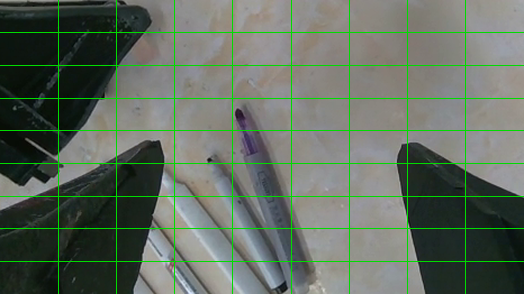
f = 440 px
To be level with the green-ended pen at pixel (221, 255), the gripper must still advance 0.012 m.
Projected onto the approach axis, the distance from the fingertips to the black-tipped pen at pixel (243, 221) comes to 0.024 m.
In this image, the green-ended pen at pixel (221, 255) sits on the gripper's left.
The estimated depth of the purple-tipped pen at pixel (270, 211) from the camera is 0.237 m.
